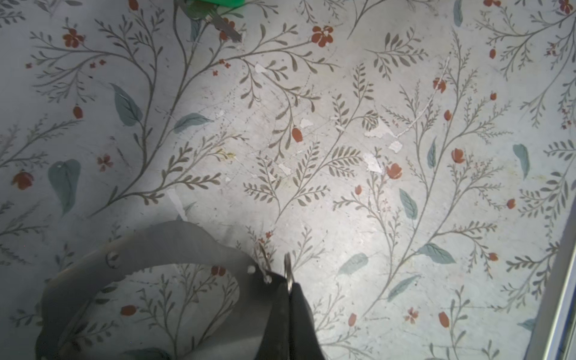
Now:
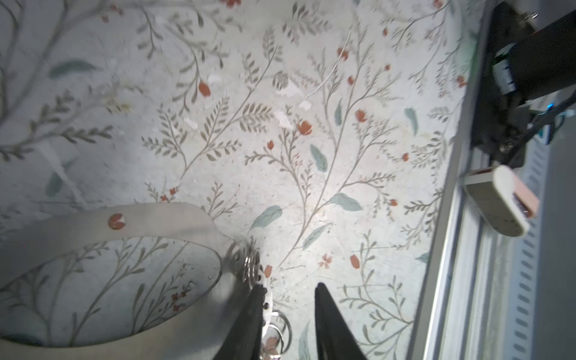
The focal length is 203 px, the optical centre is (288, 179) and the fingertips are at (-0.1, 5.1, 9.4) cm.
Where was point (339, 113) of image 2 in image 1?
[432, 154]
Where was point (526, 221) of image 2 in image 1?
out of view
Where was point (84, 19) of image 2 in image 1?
[199, 75]
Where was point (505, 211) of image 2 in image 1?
out of view
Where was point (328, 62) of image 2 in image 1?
[423, 96]
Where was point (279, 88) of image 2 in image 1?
[368, 129]
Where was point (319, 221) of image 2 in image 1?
[405, 273]
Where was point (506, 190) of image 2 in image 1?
out of view
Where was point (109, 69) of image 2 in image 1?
[218, 120]
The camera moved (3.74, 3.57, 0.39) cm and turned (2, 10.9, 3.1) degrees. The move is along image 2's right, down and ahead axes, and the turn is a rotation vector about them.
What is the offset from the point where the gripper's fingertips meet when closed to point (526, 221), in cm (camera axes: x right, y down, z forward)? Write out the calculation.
Same point in image 1: out of view, so can't triangulate
Depth by eye ≈ 18.8 cm
Right of the camera ≈ 22.2 cm
Down from the camera ≈ 3.6 cm
From the fingertips = (right, down, depth) − fingertips = (22.2, 3.6, 18.8) − (-0.1, 5.1, 9.4) = (22.3, -1.5, 9.4) cm
If I closed now, would that point be between the fingertips? no
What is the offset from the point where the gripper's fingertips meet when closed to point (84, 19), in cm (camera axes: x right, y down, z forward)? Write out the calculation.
Same point in image 1: (199, 75)
Lens distortion: small
Without the rotation = (199, 75) rotated by (-2, -10.9, -3.1) degrees = (144, 79)
Disparity in x = 144 − 84 = 60 px
Pixels from centre = 144 − 288 = -144 px
Depth = (focal length × move right − pixels from centre × move ahead) / disparity = (203 × 3.74 − (-144) × 0.39) / 60 = (759.22 − (-56.16)) / 60 = 815.38 / 60 = 13.6 cm
Right of the camera ≈ -13.7 cm
Down from the camera ≈ -10.1 cm
From the fingertips = (right, down, depth) − fingertips = (-13.7, -10.1, 13.6) − (-0.1, 5.1, 9.4) = (-13.6, -15.2, 4.2) cm
If I closed now, would that point be between the fingertips? no
